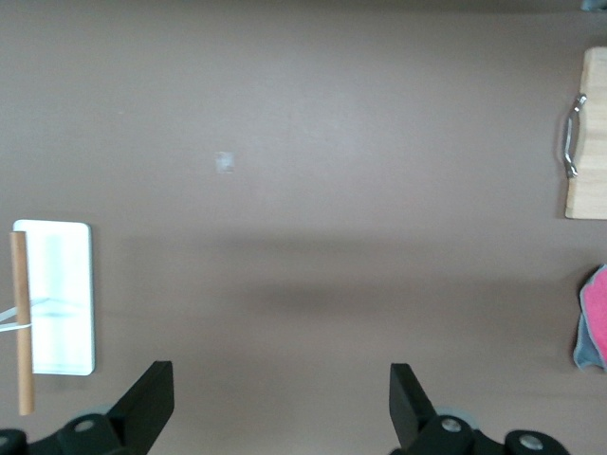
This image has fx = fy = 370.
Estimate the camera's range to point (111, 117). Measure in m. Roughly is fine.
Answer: 0.53 meters
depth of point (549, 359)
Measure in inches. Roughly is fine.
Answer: 23 inches
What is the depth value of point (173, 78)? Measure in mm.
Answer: 523 millimeters
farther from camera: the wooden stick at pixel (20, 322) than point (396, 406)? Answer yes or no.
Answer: yes
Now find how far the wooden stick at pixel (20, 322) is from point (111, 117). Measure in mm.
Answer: 300 millimeters
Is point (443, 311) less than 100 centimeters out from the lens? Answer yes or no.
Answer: yes
